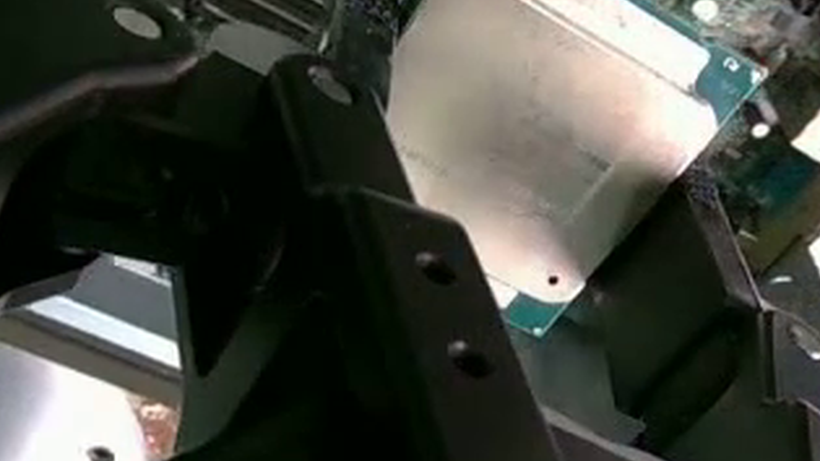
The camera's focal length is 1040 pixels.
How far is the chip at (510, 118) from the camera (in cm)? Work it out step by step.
True size: about 4.3 cm
Edges: (395, 48), (651, 205)
Apparent size = sqrt((651 - 395)^2 + (205 - 48)^2) = 300 px
Distance from the camera = focal length * true size / apparent size = 1040 * 4.3 / 300 = 14.9 cm
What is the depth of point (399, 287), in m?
0.086
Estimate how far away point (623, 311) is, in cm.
15.1
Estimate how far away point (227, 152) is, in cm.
10.7
